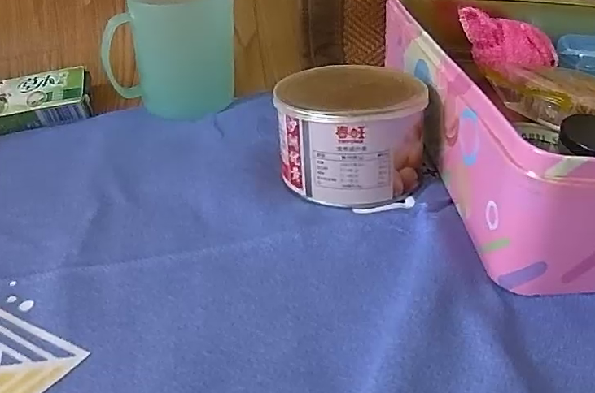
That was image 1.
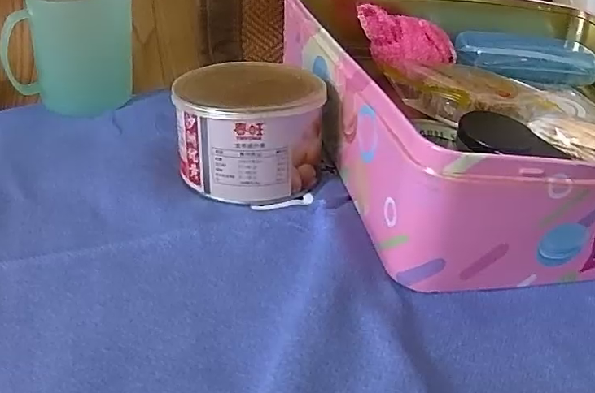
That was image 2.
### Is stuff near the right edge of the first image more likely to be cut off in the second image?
no

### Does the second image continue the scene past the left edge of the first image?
no

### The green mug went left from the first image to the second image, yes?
yes

